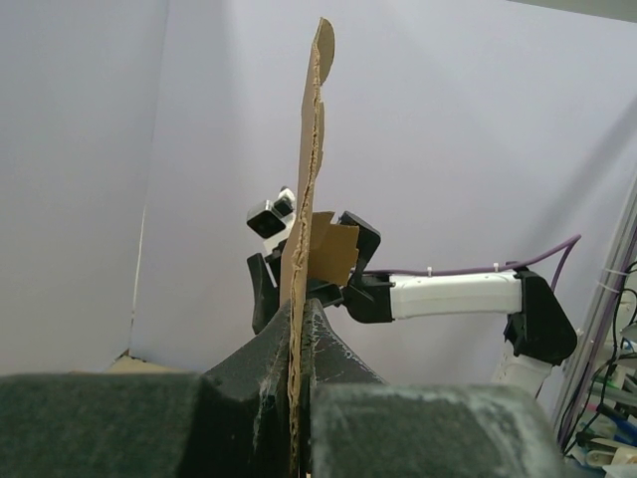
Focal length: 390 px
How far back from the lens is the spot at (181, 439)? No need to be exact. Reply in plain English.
It's roughly 32mm from the lens.
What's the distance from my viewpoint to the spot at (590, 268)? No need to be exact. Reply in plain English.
That's 819mm.
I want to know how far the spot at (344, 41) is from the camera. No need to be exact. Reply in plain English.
793mm.
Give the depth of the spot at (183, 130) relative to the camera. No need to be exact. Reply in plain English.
About 873mm.
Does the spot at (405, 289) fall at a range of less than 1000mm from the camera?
Yes
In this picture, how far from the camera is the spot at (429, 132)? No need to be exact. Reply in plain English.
806mm.
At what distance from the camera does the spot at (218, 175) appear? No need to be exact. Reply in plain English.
Depth: 882mm.
